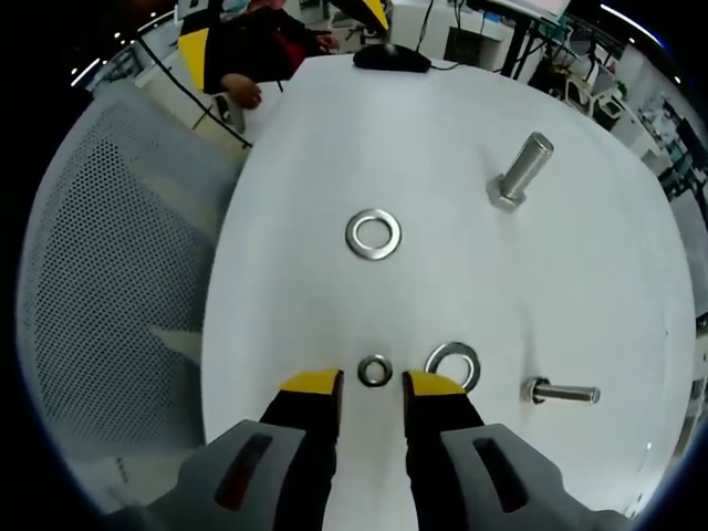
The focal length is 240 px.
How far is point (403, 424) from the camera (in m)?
0.112
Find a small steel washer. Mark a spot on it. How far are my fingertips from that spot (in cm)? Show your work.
Where the fingertips would meet: at (369, 377), depth ≈ 12.5 cm
Small steel washer: at (374, 358), depth ≈ 12.6 cm
Ahead = object depth - fingertip depth = 12.6 - 12.5 = 0.1 cm
Right of the fingertips ≈ 0.3 cm
Down from the fingertips ≈ -1.2 cm
Distance = √(ahead² + right² + down²) = √(0.1² + 0.3² + (-1.2)²) = 1.2 cm
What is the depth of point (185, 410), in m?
0.113
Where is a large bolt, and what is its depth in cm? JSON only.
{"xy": [505, 188], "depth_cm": 14.5}
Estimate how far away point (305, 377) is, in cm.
9.2
